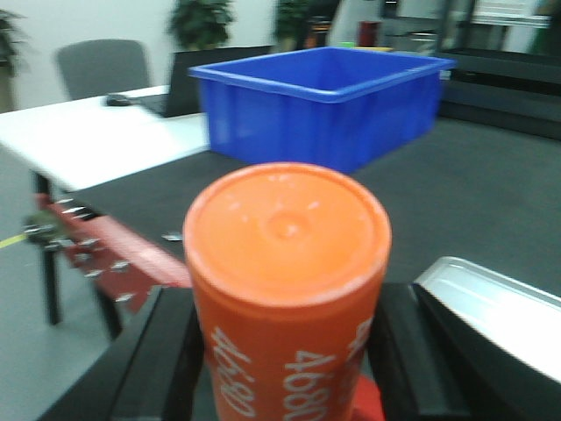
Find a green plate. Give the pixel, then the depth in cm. not visible
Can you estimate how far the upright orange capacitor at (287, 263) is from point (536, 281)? 55.2 centimeters
